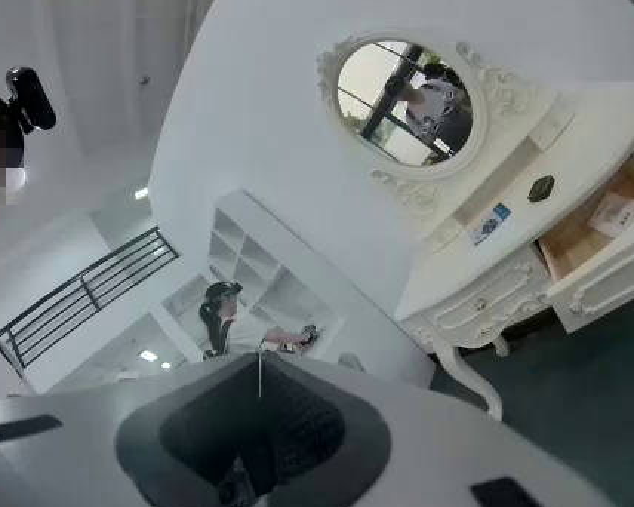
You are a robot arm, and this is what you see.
[request] the depth at the surface at <58, 258>? Tell me briefly.
[reply] Looks like 2.21 metres.
[request] Is the distance from the camera to the surface at <443, 91> smaller than the distance from the camera to the surface at <424, 131>?
[reply] Yes.
[request] How much distance lies between the surface at <252, 263> and the surface at <424, 131>, point to point? Tell me briefly.
[reply] About 1.26 metres, straight-line.
[request] Distance from camera to the surface at <104, 208> minus distance to the surface at <252, 263>: what is it? Tell me briefly.
[reply] About 1.49 metres.
[request] If you stretched a string from the surface at <182, 51> straight to the surface at <104, 208>, how long would it be? Tell me briefly.
[reply] Estimated: 3.51 metres.
